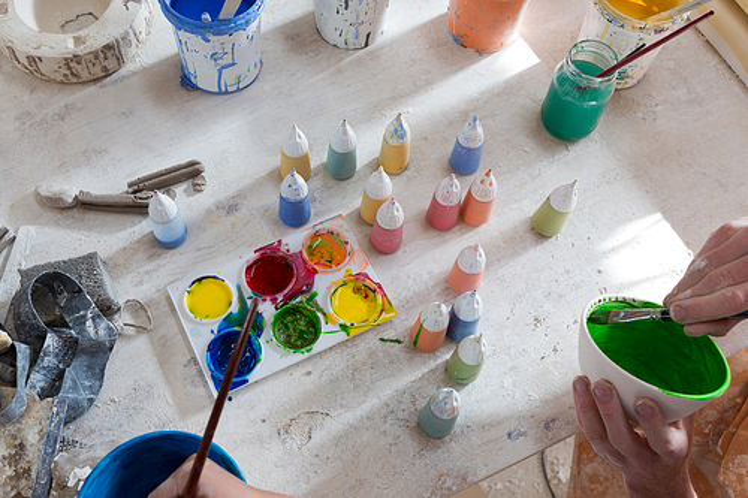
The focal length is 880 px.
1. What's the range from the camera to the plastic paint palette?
roughly 821 mm
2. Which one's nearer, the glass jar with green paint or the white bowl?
the white bowl
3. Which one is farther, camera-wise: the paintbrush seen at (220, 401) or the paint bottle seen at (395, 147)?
the paint bottle
